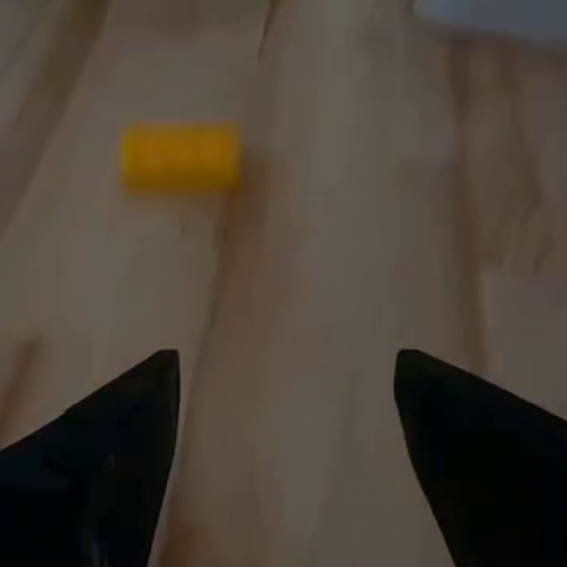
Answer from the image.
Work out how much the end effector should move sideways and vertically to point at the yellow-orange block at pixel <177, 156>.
left 4.8 cm and up 2.8 cm
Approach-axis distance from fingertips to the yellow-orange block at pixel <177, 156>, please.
18.6 cm
